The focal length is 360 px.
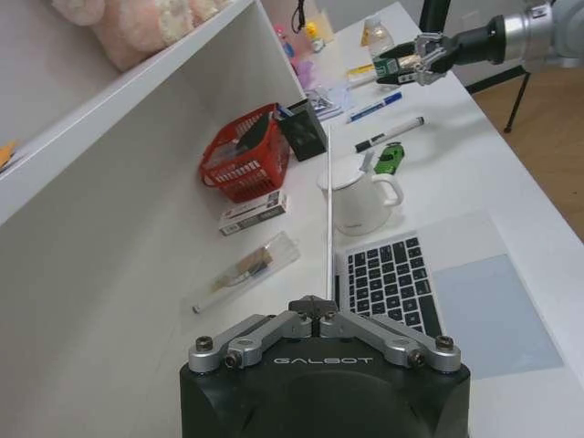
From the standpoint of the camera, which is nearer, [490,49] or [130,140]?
[490,49]

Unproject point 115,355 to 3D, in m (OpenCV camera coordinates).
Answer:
(-0.245, 0.181, 0.488)

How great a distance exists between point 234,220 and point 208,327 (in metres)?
0.240

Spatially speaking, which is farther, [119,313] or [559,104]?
[559,104]

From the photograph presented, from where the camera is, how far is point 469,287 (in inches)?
15.37

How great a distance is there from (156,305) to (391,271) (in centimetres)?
37.6

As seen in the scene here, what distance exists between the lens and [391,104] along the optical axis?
2.743 feet

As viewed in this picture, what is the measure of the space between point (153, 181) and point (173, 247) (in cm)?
13.0

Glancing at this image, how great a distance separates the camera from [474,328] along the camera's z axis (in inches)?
13.98

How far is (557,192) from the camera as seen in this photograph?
1.342 m

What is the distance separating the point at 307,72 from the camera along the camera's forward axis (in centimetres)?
125.2

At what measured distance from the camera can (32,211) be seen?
445mm

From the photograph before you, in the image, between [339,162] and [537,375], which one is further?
[339,162]

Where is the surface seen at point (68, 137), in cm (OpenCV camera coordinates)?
(-15.4, -5.9, 24.4)

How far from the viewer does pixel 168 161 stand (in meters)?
0.722

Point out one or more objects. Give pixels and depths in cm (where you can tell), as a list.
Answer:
- black pen (391,134): 71.9 cm
- thin lid (328,210)

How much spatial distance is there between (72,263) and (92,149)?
0.626 feet

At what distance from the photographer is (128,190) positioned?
0.602m
